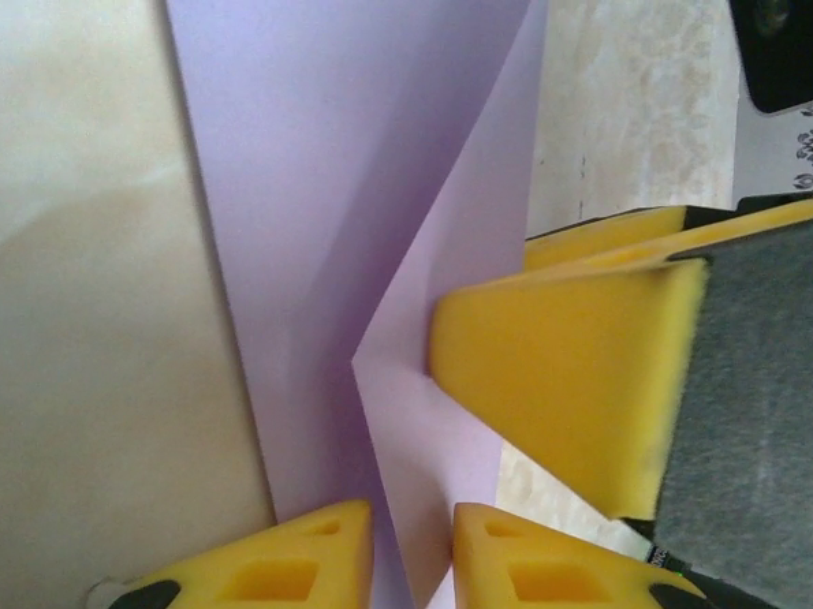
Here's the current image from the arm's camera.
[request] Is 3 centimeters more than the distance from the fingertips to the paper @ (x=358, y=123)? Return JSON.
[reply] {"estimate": false}
